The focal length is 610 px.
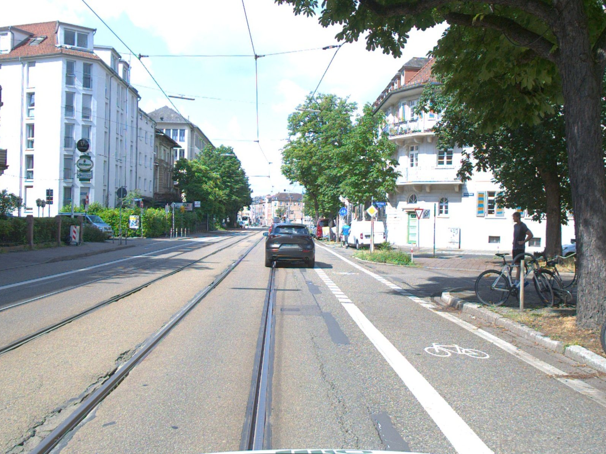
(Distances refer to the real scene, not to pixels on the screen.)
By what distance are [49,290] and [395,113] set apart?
3862cm

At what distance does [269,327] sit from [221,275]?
8.84 meters

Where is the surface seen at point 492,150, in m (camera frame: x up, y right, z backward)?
(3.01, 7.74, -25.20)

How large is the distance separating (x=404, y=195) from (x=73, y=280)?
33366 mm

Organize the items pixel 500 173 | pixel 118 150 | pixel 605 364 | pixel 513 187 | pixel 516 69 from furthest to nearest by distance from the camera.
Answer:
pixel 118 150
pixel 513 187
pixel 500 173
pixel 516 69
pixel 605 364

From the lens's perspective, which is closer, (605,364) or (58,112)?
(605,364)

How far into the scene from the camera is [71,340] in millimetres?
7734

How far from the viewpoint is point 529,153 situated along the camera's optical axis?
76.6ft

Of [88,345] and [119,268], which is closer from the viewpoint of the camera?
[88,345]

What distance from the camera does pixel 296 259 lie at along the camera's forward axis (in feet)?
68.8

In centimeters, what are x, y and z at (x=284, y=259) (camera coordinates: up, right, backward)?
(-106, -64, -2103)

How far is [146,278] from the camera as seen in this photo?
16.6 m

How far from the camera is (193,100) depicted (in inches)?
1539

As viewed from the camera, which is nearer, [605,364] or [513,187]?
[605,364]

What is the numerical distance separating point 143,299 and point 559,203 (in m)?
19.1

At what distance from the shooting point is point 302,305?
11617mm

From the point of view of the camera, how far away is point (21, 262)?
21875mm

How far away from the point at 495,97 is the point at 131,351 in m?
9.59

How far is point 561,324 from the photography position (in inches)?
371

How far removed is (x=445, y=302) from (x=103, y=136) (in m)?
51.0

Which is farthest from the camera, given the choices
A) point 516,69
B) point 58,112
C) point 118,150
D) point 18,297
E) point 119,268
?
point 118,150

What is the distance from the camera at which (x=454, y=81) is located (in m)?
13.5

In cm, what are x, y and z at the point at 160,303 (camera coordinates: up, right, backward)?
(-138, -268, -1147)
